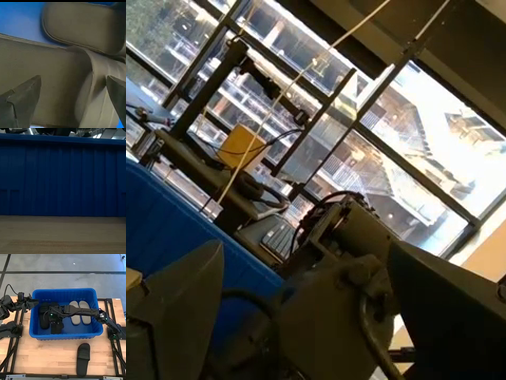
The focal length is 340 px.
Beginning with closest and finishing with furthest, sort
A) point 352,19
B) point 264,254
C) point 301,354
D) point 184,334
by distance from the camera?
1. point 184,334
2. point 301,354
3. point 264,254
4. point 352,19

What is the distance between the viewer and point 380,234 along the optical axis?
288 mm

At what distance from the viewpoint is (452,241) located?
338.3 cm

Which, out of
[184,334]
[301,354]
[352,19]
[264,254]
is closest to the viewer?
[184,334]

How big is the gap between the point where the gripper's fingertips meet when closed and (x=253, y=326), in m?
0.173

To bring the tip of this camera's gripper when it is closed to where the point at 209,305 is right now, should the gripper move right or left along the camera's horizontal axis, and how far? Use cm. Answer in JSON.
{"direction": "left", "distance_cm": 2.4}

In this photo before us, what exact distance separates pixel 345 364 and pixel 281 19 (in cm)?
335.5

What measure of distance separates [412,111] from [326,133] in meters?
0.788

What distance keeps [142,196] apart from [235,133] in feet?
2.551

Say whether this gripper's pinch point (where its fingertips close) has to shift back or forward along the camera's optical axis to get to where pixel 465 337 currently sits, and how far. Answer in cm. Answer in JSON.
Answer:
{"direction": "back", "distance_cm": 4.0}

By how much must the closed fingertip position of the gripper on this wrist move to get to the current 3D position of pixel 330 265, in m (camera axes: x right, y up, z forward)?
(0.014, -0.027, 0.105)

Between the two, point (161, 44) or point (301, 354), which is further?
point (161, 44)

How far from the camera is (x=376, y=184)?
3.358 metres

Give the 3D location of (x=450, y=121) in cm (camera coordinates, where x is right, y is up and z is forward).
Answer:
(116.2, 59.8, 318.9)

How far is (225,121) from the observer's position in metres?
3.153

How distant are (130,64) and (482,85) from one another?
126.56 inches

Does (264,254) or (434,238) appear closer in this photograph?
(264,254)

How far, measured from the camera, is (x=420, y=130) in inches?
126.53

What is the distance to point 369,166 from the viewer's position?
3.337 metres

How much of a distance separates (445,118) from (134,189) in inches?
120.88

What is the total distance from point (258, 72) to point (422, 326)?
1.154 meters

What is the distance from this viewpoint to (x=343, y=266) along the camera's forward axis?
213 mm

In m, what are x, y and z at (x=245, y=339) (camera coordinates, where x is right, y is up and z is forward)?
(-0.053, -0.113, 0.251)

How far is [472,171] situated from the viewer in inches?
127.49

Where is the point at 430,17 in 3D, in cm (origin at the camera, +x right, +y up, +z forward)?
(88.1, 135.1, 281.9)

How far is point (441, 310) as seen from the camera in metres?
0.077

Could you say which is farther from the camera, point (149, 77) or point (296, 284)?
point (149, 77)
